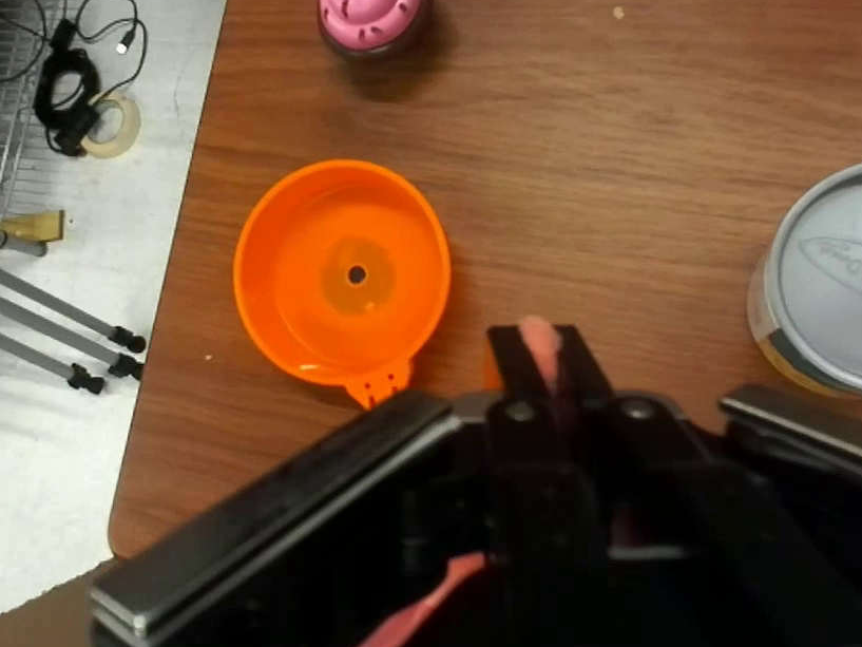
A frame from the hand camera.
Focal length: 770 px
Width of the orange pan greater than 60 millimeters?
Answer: yes
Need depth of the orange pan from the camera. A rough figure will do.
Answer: 327 millimeters
